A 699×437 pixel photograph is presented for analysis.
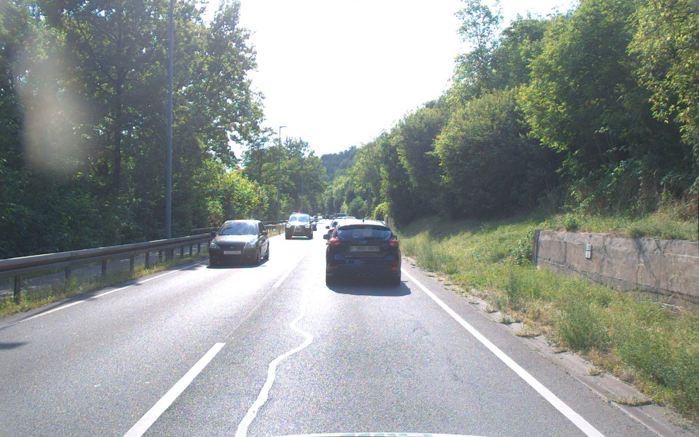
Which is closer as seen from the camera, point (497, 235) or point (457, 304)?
point (457, 304)

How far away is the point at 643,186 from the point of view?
14309 millimetres

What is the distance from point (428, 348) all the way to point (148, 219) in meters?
25.0

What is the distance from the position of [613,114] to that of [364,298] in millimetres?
10620

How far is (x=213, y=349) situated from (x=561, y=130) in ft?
48.0

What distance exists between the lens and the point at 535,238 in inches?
590

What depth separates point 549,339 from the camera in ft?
25.3

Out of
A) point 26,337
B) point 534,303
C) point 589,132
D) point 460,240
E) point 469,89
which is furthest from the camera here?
point 469,89

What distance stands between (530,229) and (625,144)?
12.6 feet

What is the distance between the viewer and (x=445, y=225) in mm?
32383

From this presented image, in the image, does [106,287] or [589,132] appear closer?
[106,287]

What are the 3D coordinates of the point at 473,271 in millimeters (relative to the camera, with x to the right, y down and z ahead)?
(3157, 1430, 15745)

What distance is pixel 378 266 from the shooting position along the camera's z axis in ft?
42.9

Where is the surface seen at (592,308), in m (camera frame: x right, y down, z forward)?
(3.38, 1.28, 8.38)

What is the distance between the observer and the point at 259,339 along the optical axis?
7.14 meters

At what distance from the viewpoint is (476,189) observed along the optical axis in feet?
93.6

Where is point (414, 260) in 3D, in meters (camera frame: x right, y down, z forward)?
(2.13, 1.57, 21.13)

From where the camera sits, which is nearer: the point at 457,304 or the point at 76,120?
the point at 457,304

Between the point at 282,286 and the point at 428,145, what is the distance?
22911 mm

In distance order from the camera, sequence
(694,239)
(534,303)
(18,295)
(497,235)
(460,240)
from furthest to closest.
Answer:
(460,240), (497,235), (18,295), (534,303), (694,239)

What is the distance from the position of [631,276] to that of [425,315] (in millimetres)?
3561

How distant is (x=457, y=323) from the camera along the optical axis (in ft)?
28.5

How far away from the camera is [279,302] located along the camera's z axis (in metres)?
10.7
